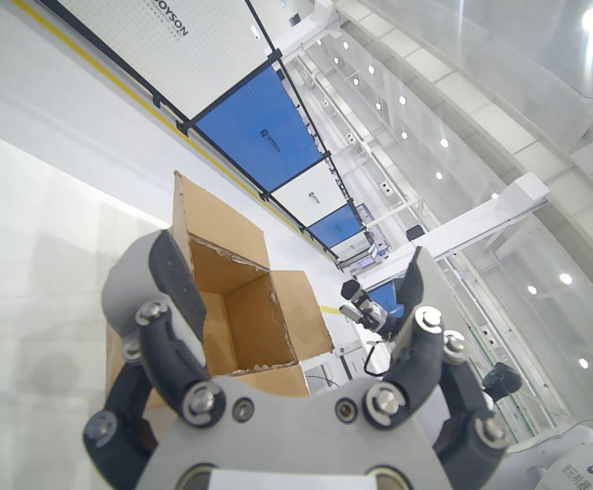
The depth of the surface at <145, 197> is 145.7cm.
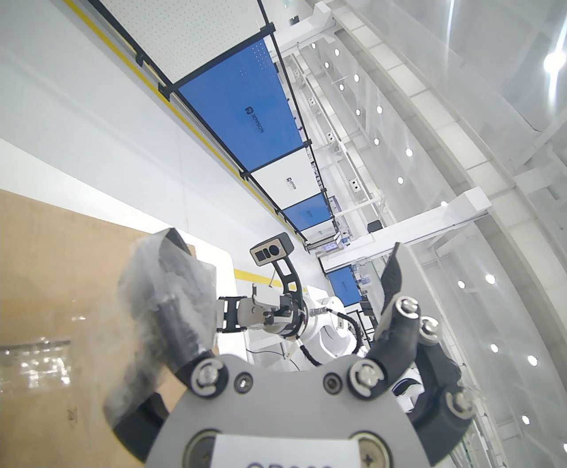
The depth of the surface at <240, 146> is 272.6cm.
